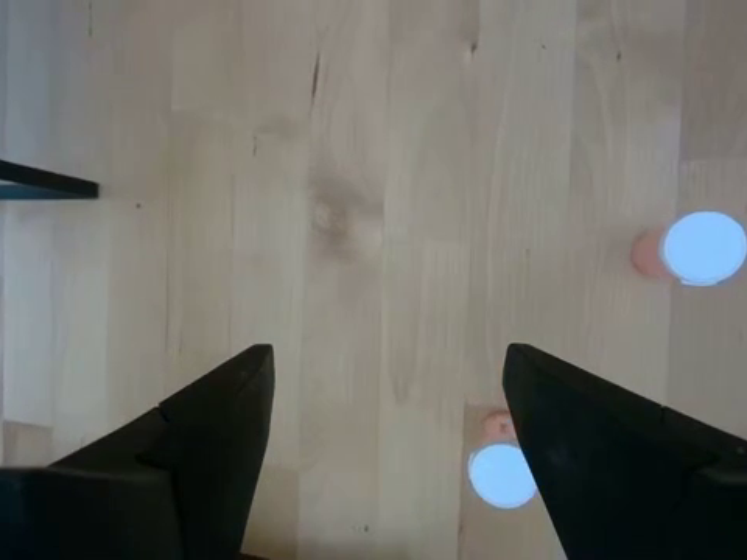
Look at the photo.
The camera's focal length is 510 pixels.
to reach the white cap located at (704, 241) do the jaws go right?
yes
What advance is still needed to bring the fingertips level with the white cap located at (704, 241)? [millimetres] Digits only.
77
